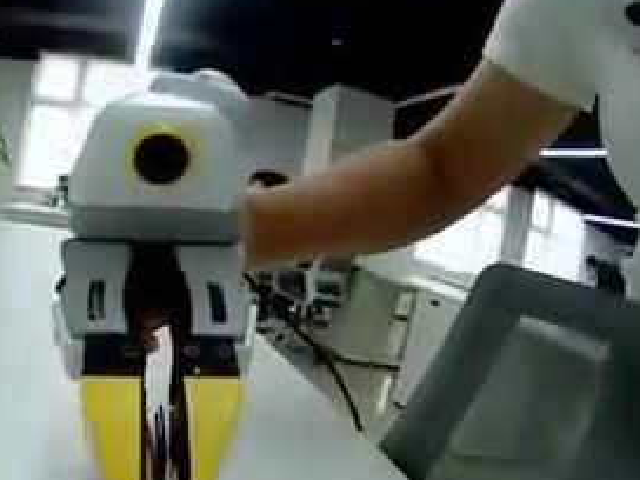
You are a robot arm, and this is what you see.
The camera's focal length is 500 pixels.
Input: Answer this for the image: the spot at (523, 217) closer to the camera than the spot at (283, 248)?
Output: no
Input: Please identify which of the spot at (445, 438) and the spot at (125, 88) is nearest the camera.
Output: The spot at (445, 438).
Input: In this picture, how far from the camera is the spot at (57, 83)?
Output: 17 feet.
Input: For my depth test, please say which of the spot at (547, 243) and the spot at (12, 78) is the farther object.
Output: The spot at (547, 243), by depth.
